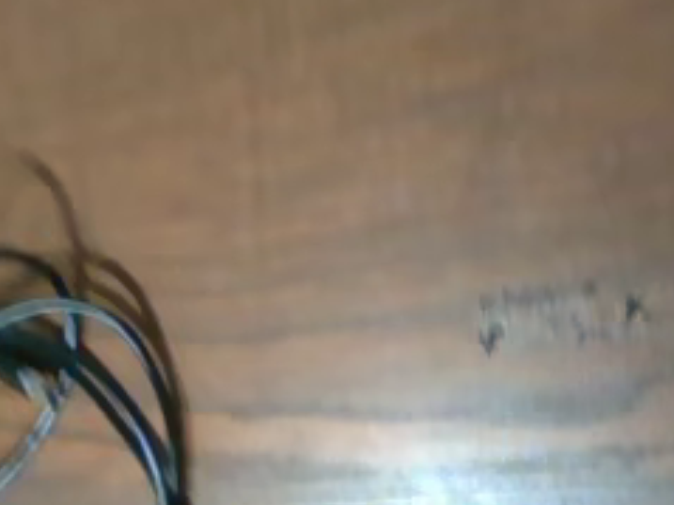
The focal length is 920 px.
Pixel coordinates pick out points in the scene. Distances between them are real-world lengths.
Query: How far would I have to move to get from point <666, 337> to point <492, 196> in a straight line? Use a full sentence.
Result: From point <666, 337> to point <492, 196> it is 6.0 cm.
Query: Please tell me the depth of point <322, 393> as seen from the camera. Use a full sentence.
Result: In camera coordinates, point <322, 393> has a depth of 29.5 cm.
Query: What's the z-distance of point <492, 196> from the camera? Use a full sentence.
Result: Point <492, 196> lies at roughly 27.0 cm from the camera.
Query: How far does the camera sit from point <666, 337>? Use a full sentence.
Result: Looking through the camera, point <666, 337> is about 25.9 cm away.
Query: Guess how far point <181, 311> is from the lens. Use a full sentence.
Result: Point <181, 311> lies at roughly 30.8 cm from the camera.
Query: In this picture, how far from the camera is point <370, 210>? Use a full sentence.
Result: The distance between the camera and point <370, 210> comes out to 28.2 cm.
